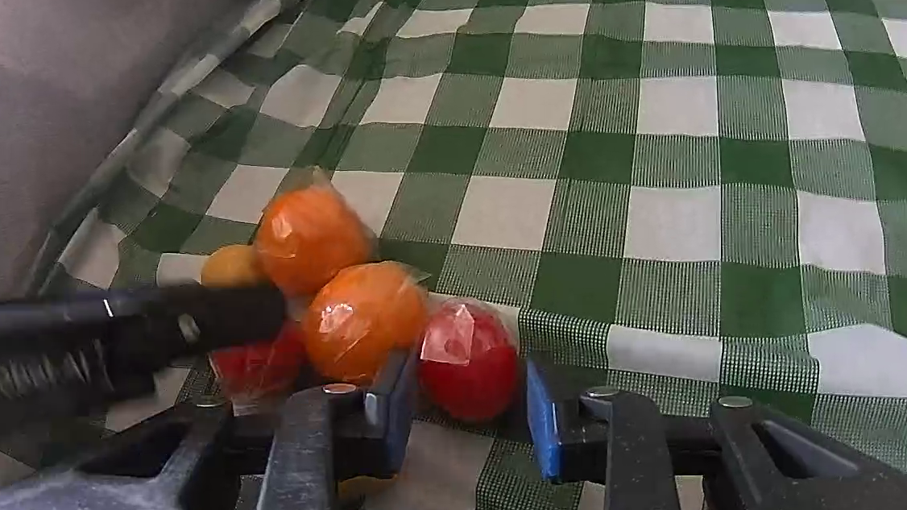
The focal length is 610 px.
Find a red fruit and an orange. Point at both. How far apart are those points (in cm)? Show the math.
Red fruit: at (469, 374), depth ≈ 15.1 cm
Orange: at (370, 313), depth ≈ 17.2 cm
Difference in the image plane ≈ 3.1 cm
Depth difference = 17.2 - 15.1 = 2.1 cm
Distance = sqrt(difference in the image plane^2 + depth difference^2) = sqrt(3.1^2 + 2.1^2) = 3.7 cm
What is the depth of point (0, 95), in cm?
20.1
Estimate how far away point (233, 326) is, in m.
0.159
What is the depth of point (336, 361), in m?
0.171
